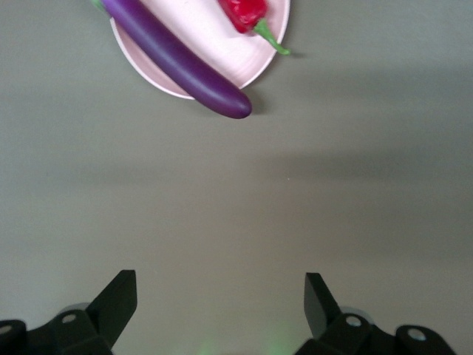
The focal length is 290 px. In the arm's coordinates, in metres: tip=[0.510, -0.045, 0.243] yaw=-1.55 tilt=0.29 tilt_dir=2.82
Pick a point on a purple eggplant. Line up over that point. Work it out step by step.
Purple eggplant: at (189, 72)
Spot straight below the gripper: (248, 162)
Error right in the picture ~ -0.058 m
Error up in the picture ~ 0.118 m
Picture right, in the arm's axes = (cos(yaw), sin(yaw)) = (cos(-1.55), sin(-1.55)) = (0.021, -1.000)
Picture up, in the arm's axes = (-sin(yaw), cos(yaw)) = (1.000, 0.021)
Move = error right * picture right + error up * picture up = -0.058 * (0.021, -1.000) + 0.118 * (1.000, 0.021) = (0.117, 0.060) m
Goal = tip + move = (0.510, -0.045) + (0.117, 0.060) = (0.627, 0.015) m
Length of the move = sqrt(0.117**2 + 0.060**2) = 0.131 m
Already lined up (within 0.02 m)? 0.131 >= 0.02, so no
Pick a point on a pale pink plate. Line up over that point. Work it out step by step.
Pale pink plate: at (240, 55)
Spot straight below the gripper: (248, 162)
Error right in the picture ~ -0.008 m
Error up in the picture ~ 0.135 m
Picture right, in the arm's axes = (cos(yaw), sin(yaw)) = (cos(-1.55), sin(-1.55)) = (0.021, -1.000)
Picture up, in the arm's axes = (-sin(yaw), cos(yaw)) = (1.000, 0.021)
Move = error right * picture right + error up * picture up = -0.008 * (0.021, -1.000) + 0.135 * (1.000, 0.021) = (0.135, 0.011) m
Goal = tip + move = (0.510, -0.045) + (0.135, 0.011) = (0.645, -0.034) m
Length of the move = sqrt(0.135**2 + 0.011**2) = 0.135 m
Already lined up (within 0.02 m)? 0.135 >= 0.02, so no
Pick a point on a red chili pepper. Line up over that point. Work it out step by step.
Red chili pepper: at (247, 14)
Spot straight below the gripper: (248, 162)
Error right in the picture ~ 0.003 m
Error up in the picture ~ 0.172 m
Picture right, in the arm's axes = (cos(yaw), sin(yaw)) = (cos(-1.55), sin(-1.55)) = (0.021, -1.000)
Picture up, in the arm's axes = (-sin(yaw), cos(yaw)) = (1.000, 0.021)
Move = error right * picture right + error up * picture up = 0.003 * (0.021, -1.000) + 0.172 * (1.000, 0.021) = (0.172, 0.001) m
Goal = tip + move = (0.510, -0.045) + (0.172, 0.001) = (0.682, -0.044) m
Length of the move = sqrt(0.172**2 + 0.001**2) = 0.172 m
Already lined up (within 0.02 m)? 0.172 >= 0.02, so no
